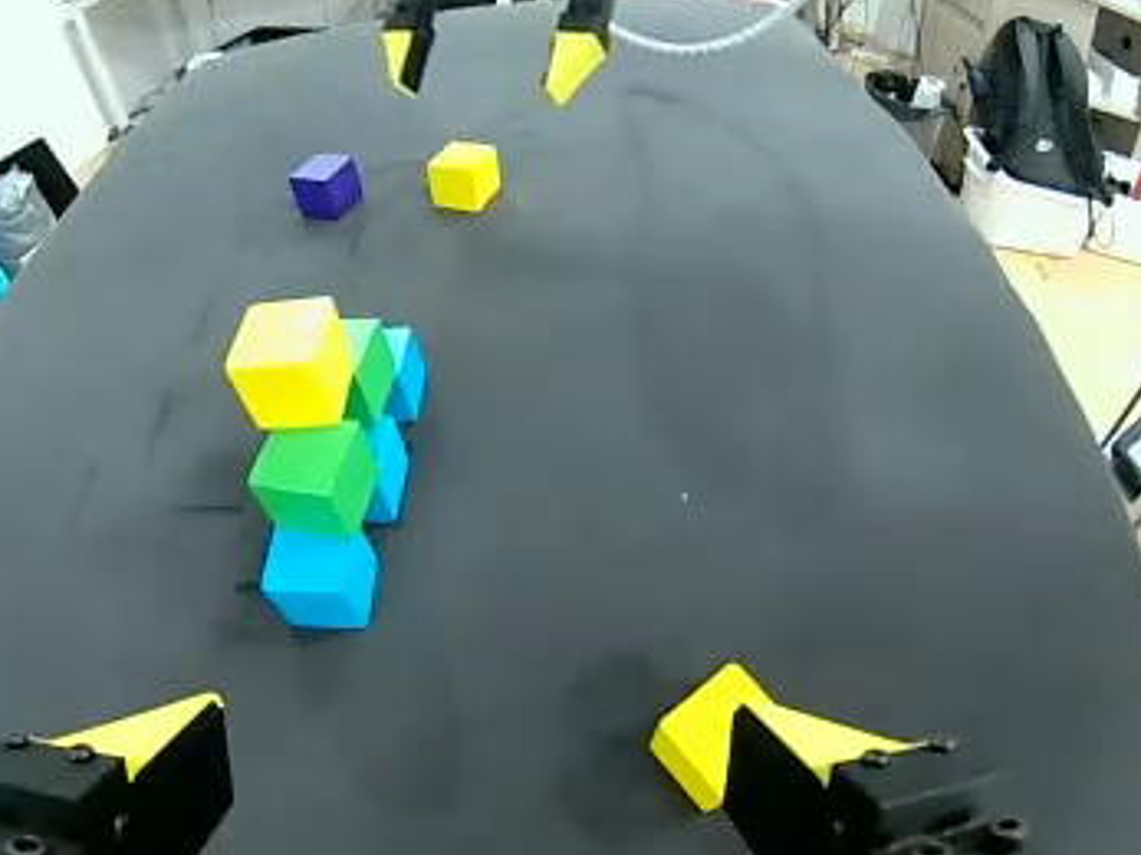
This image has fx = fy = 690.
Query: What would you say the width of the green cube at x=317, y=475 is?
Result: 4.1 cm.
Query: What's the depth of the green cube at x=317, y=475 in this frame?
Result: 21.4 cm.
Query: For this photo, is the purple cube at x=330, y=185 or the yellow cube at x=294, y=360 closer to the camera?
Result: The yellow cube.
